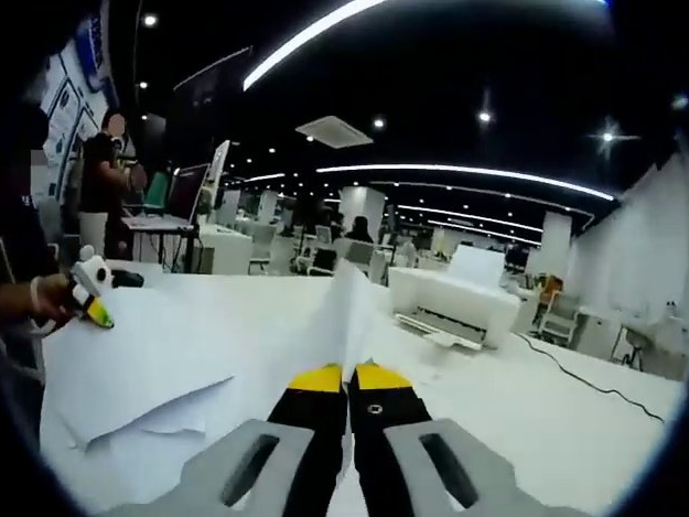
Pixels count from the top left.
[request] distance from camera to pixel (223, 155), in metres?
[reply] Pixel (223, 155) sits about 3.093 metres away.
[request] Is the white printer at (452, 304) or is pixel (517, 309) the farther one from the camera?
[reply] Probably the white printer at (452, 304).
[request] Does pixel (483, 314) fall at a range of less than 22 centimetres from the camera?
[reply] Nope.
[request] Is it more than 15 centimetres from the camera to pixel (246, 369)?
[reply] Yep.
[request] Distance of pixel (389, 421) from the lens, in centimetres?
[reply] 5.9 centimetres from the camera.
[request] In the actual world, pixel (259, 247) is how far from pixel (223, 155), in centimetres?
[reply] About 173.4 centimetres.
